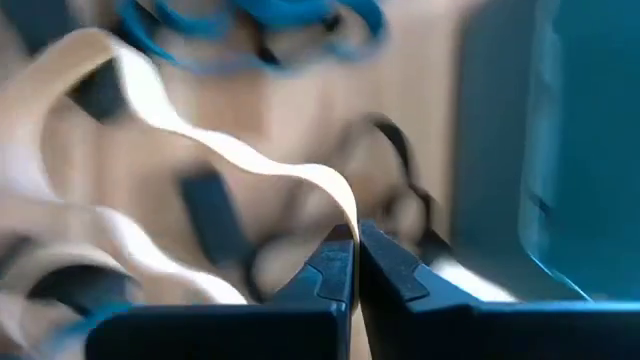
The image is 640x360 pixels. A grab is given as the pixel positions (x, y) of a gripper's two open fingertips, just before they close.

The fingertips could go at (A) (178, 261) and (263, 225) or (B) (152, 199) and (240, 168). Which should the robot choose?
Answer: A

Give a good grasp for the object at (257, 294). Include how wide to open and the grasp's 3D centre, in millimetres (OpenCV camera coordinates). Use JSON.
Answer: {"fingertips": [[180, 262], [261, 225]], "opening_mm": 47, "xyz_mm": [-57, 34, 180]}

